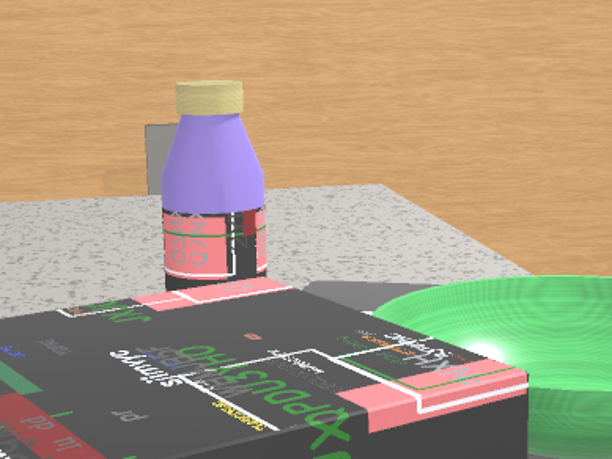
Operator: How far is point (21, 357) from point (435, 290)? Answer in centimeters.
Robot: 21.7
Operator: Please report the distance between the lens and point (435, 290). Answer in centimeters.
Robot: 56.4
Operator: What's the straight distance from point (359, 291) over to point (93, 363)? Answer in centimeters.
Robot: 32.6
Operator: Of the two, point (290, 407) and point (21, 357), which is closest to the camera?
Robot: point (290, 407)
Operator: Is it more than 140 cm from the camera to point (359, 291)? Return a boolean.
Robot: False
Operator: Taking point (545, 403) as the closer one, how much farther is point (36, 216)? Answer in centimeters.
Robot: 59.4
